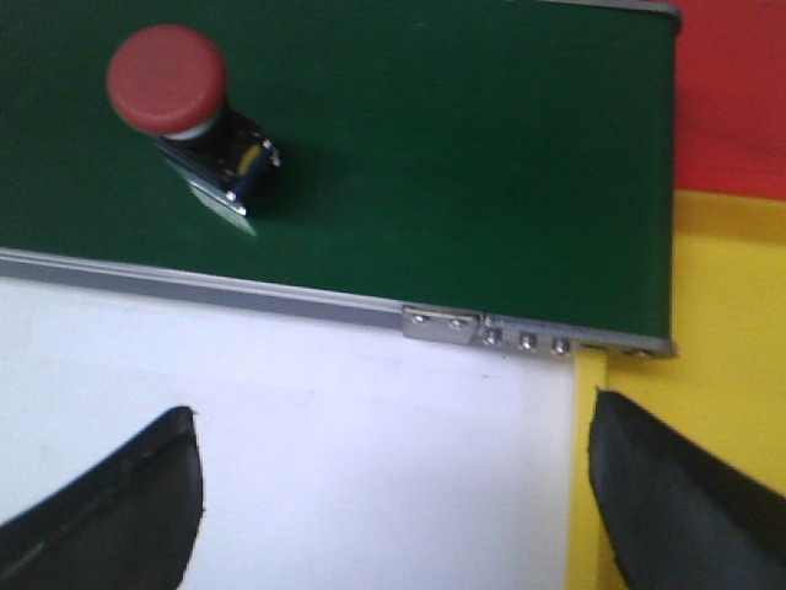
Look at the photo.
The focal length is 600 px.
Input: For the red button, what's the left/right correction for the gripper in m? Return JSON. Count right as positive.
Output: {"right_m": -0.07}
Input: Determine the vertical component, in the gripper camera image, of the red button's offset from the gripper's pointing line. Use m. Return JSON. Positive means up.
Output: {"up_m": 0.06}
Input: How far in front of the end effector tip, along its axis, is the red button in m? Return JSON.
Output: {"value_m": 0.11}
